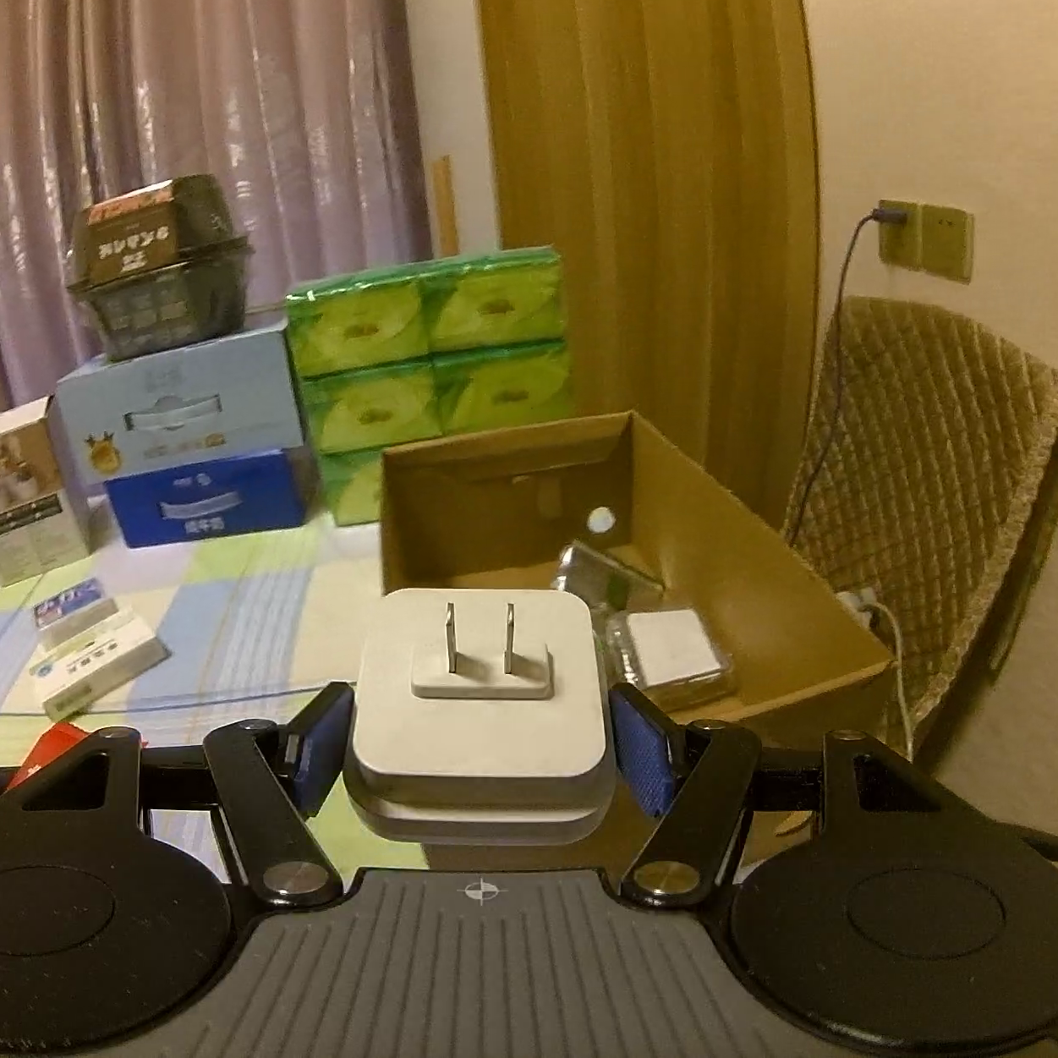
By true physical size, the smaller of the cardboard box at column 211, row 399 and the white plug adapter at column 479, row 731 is the white plug adapter.
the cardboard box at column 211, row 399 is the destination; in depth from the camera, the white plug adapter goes farther
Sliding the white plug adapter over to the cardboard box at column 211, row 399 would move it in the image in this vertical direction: up.
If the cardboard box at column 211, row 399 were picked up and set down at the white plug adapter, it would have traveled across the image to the right.
